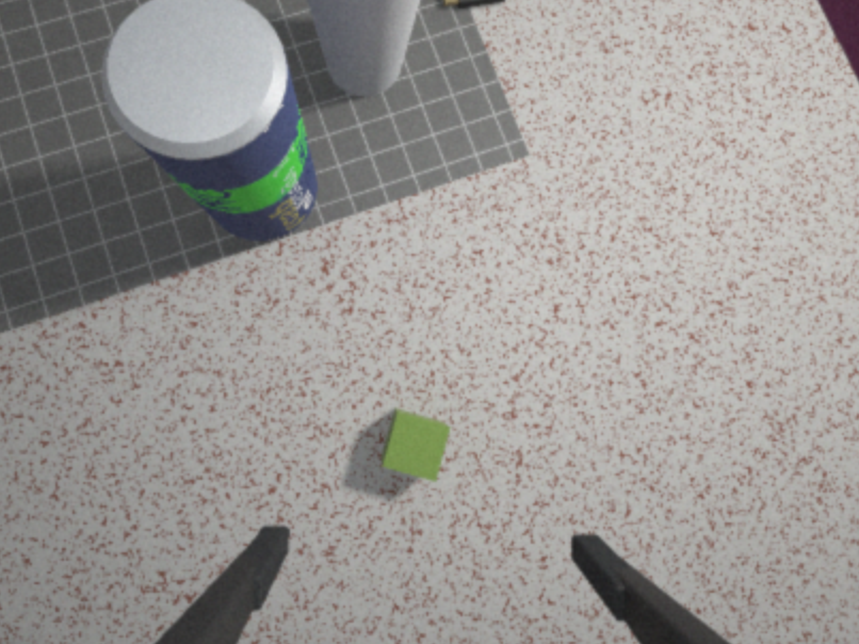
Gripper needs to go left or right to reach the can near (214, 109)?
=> left
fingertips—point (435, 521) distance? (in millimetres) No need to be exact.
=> approx. 152 millimetres
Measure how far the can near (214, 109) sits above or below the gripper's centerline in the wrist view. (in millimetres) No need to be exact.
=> up by 136 millimetres
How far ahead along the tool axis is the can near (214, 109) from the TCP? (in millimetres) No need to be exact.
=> approx. 32 millimetres
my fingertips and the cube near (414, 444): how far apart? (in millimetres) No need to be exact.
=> approx. 118 millimetres
